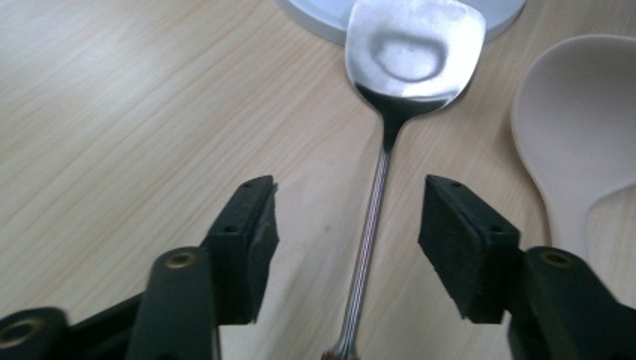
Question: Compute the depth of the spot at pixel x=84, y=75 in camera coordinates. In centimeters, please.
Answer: Maybe 20.7 centimeters.

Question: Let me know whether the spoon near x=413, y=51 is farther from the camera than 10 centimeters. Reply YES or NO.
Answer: YES.

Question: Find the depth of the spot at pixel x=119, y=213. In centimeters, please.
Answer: 16.8 centimeters from the camera.

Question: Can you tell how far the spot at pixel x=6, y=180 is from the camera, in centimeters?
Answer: 17.5 centimeters, roughly.

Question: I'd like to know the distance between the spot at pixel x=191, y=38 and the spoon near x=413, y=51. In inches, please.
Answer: Approximately 5.9 inches.

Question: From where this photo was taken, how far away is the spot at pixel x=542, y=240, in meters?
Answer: Looks like 0.167 meters.

